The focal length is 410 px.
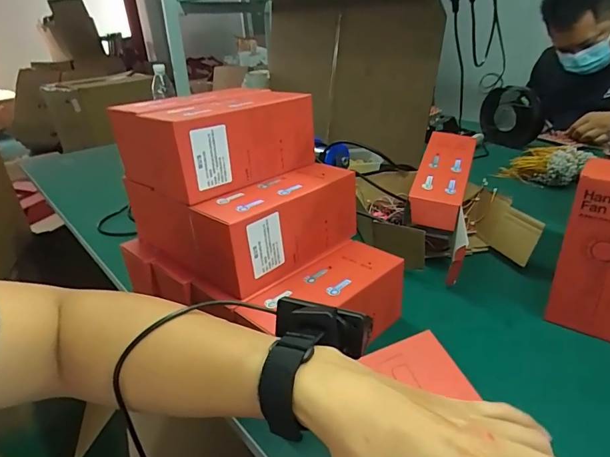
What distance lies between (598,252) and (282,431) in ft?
1.212

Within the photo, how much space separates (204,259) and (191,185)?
82 millimetres

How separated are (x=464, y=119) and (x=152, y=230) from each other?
3.711ft

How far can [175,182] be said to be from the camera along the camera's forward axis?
1.394 feet

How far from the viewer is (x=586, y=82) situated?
109.5cm

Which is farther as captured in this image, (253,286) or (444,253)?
(444,253)

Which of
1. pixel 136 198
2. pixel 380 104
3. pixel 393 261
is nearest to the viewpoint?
pixel 393 261

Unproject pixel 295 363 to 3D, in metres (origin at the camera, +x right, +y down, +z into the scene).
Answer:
(-0.006, 0.081, 0.245)

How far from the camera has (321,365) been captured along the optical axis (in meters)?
0.249

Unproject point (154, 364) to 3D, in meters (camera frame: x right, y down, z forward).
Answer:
(-0.098, 0.089, 0.273)

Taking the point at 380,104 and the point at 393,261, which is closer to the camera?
the point at 393,261

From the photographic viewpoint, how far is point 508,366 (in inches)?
17.26

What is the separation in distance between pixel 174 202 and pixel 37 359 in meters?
0.193

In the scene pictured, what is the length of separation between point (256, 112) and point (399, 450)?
354 mm

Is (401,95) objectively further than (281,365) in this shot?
Yes

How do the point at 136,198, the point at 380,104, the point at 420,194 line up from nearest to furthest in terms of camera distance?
the point at 136,198 < the point at 420,194 < the point at 380,104

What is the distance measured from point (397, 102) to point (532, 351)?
3.555 feet

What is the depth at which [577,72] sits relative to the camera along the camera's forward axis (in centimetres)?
113.8

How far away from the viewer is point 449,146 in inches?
25.79

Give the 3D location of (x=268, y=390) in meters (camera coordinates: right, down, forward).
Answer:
(-0.021, 0.096, 0.242)

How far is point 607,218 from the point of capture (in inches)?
15.36

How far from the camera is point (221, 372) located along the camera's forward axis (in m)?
0.262

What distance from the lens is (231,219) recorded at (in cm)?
38.3
